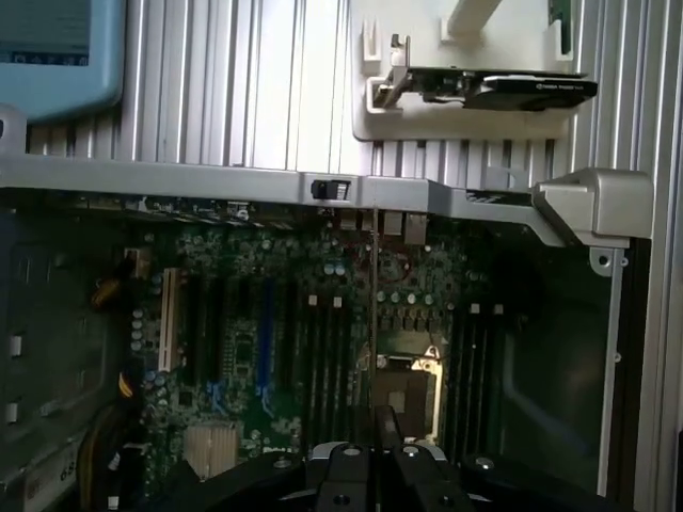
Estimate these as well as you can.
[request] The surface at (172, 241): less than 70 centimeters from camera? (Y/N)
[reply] Y
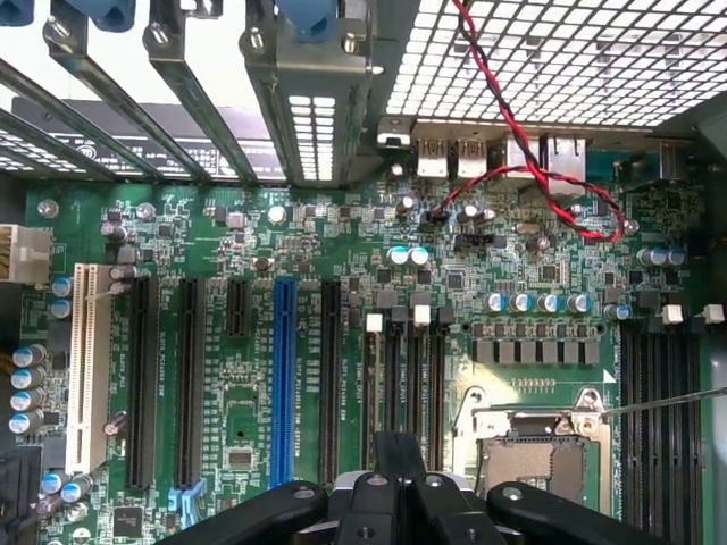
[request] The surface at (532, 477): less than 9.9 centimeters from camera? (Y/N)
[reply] N
